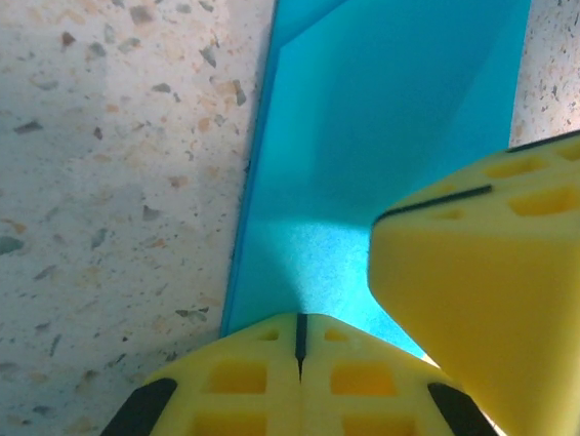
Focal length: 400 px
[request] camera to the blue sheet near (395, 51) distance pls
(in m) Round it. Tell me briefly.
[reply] Its depth is about 0.09 m.
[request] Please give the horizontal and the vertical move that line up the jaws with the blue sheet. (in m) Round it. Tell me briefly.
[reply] 0.02 m to the right and 0.06 m up.
